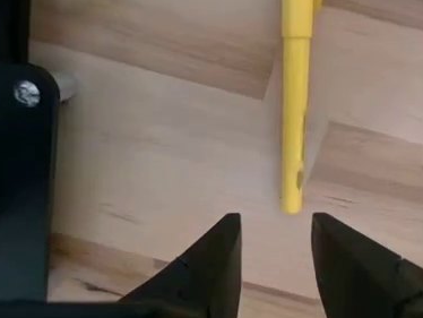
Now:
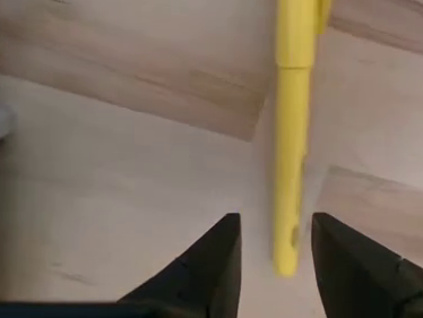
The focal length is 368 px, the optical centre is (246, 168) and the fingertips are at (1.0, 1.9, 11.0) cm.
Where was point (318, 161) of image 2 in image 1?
[319, 117]
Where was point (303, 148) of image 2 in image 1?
[305, 107]
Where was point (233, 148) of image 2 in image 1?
[248, 106]
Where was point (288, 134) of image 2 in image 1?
[292, 92]
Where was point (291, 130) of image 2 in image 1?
[294, 89]
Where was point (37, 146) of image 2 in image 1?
[94, 106]
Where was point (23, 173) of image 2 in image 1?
[82, 127]
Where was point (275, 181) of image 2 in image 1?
[282, 134]
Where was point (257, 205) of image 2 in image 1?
[268, 153]
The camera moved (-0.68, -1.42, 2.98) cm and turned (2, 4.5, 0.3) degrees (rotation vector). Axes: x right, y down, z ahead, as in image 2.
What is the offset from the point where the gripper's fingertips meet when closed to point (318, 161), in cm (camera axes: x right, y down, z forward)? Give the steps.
Match in image 1: (319, 117)
Lens distortion: small
With the camera's turn undone = (319, 117) rotated by (-2, -4.5, -0.3) degrees = (289, 130)
Disparity in y = 130 - 161 = -31 px
Pixels from centre = 130 - 168 = -38 px
Depth = (focal length × move down - pixels from centre × move ahead) / disparity = (368 × (-1.42) - (-38) × 2.98) / (-31) = (-522.56 - (-113.24)) / (-31) = -409.32 / (-31) = 13.2 cm
Right of the camera = (x - centre x) × depth / focal length = (318 - 246) × 13.2 / 368 = 2.6 cm
Down from the camera = (y - centre y) × depth / focal length = (161 - 168) × 13.2 / 368 = -0.3 cm
Offset = (right, down, depth) - fingertips = (2.6, -0.3, 13.2) - (1.0, 1.9, 11.0) = (1.6, -2.2, 2.2) cm
Would closing now pinch that exact spot? no
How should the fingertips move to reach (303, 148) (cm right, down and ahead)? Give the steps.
Match in image 1: (305, 107)
Lens distortion: small
With the camera's turn undone = (305, 107) rotated by (-2, -4.5, -0.3) degrees = (275, 120)
Disparity in x = 275 - 303 = -28 px
Pixels from centre = 275 - 246 = 29 px
Depth = (focal length × move right - pixels from centre × move ahead) / disparity = (368 × (-0.68) - 29 × 2.98) / (-28) = (-250.24 - 86.42) / (-28) = -336.66 / (-28) = 12.0 cm
Right of the camera = (x - centre x) × depth / focal length = (303 - 246) × 12.0 / 368 = 1.9 cm
Down from the camera = (y - centre y) × depth / focal length = (148 - 168) × 12.0 / 368 = -0.7 cm
Offset = (right, down, depth) - fingertips = (1.9, -0.7, 12.0) - (1.0, 1.9, 11.0) = (0.9, -2.6, 1.0) cm
Would closing now pinch that exact spot? no
